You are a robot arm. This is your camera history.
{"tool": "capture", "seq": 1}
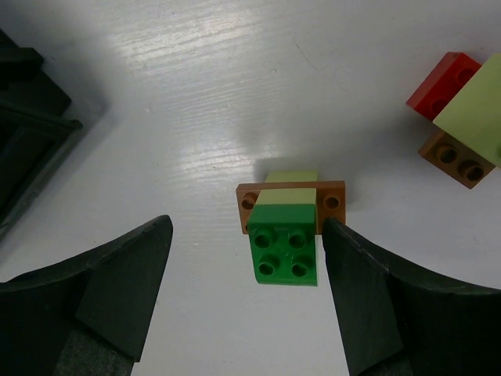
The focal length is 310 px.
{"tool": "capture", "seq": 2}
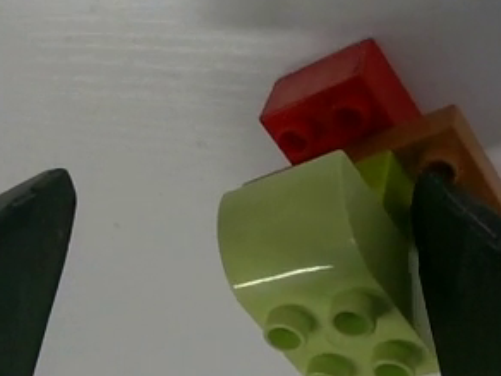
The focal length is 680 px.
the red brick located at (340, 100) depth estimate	162 millimeters
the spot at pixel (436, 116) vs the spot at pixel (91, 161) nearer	The spot at pixel (436, 116)
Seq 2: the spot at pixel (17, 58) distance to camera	203 millimeters
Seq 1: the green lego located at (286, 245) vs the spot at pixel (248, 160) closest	The green lego located at (286, 245)
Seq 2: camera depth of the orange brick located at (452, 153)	155 millimeters
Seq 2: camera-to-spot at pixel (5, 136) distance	225 millimeters
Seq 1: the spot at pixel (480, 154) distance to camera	115 millimeters
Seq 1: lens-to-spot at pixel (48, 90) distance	198 millimeters
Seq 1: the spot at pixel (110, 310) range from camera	91 millimeters
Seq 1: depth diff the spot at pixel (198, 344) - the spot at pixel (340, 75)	121 millimeters
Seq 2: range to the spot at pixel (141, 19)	183 millimeters
